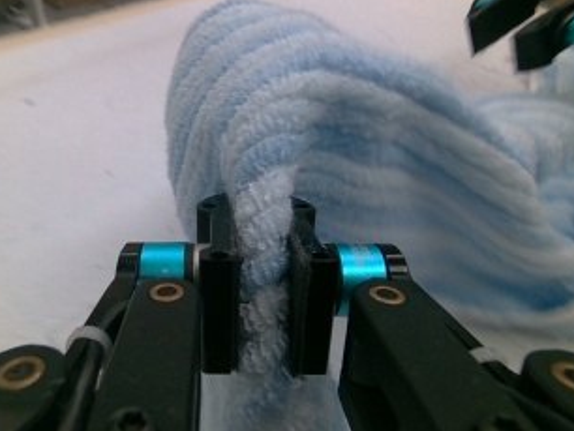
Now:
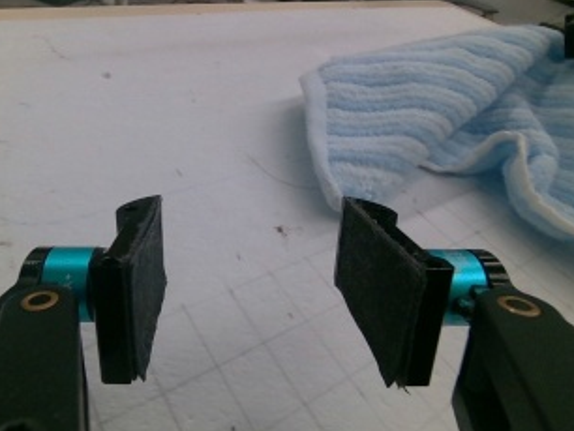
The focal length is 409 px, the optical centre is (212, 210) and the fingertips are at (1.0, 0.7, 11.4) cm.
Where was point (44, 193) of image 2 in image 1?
out of view
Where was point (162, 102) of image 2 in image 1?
[84, 115]
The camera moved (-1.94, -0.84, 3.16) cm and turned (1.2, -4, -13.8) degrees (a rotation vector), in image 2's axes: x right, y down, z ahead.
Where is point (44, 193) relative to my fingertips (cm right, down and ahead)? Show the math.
Same point in image 1: out of view, so can't triangulate
Depth by eye ≈ 17.8 cm
Right of the camera = (x - centre x) × depth / focal length = (44 - 212) × 17.8 / 409 = -7.3 cm
Down from the camera = (y - centre y) × depth / focal length = (193 - 210) × 17.8 / 409 = -0.7 cm
From the fingertips = (right, down, depth) - fingertips = (-7.3, -0.7, 17.8) - (1.0, 0.7, 11.4) = (-8.3, -1.4, 6.4) cm
If I closed now, would that point be between the fingertips? no
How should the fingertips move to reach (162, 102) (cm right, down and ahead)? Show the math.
Same point in image 1: (84, 115)
Lens distortion: small
Without the rotation = (84, 115) rotated by (-1.2, 4, 13.8) degrees = (140, 102)
Disparity in x = 140 - 162 = -22 px
Pixels from centre = 140 - 212 = -72 px
Depth = (focal length × move right - pixels from centre × move ahead) / disparity = (409 × (-1.94) - (-72) × 3.16) / (-22) = (-793.46 - (-227.52)) / (-22) = -565.94 / (-22) = 25.7 cm
Right of the camera = (x - centre x) × depth / focal length = (162 - 212) × 25.7 / 409 = -3.1 cm
Down from the camera = (y - centre y) × depth / focal length = (102 - 210) × 25.7 / 409 = -6.8 cm
From the fingertips = (right, down, depth) - fingertips = (-3.1, -6.8, 25.7) - (1.0, 0.7, 11.4) = (-4.1, -7.5, 14.3) cm
If I closed now, would that point be between the fingertips? no
